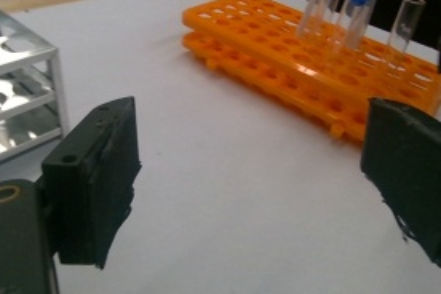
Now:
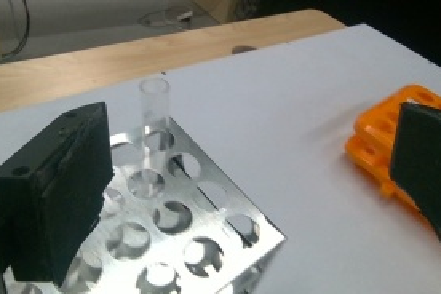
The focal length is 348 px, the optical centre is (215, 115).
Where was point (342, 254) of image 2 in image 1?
[165, 109]
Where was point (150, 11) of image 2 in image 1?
hidden
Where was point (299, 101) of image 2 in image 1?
[155, 23]
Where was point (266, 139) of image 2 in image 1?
[115, 47]
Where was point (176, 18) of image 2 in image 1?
hidden
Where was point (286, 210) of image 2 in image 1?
[121, 87]
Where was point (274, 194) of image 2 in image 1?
[112, 79]
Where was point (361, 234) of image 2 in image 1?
[187, 97]
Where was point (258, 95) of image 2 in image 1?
[116, 21]
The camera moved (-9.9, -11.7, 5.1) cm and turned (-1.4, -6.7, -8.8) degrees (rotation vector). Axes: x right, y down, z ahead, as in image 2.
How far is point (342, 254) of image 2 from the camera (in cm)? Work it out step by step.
Same point in image 1: (165, 109)
Lens distortion: small
Without the rotation = (165, 109) rotated by (1.4, 6.7, 8.8) degrees = (208, 96)
Shift in y = 96 − 254 = -158 px
Pixels from centre = 96 − 115 = -19 px
Depth = (focal length × move down − pixels from centre × move ahead) ÷ shift = (348 × (-11.7) − (-19) × 5.1) ÷ (-158) = (-4071.6 − (-96.9)) ÷ (-158) = -3974.7 ÷ (-158) = 25.2 cm
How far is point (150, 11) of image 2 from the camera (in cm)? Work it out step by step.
Same point in image 1: hidden, so can't triangulate
Depth by eye ≈ 199.3 cm
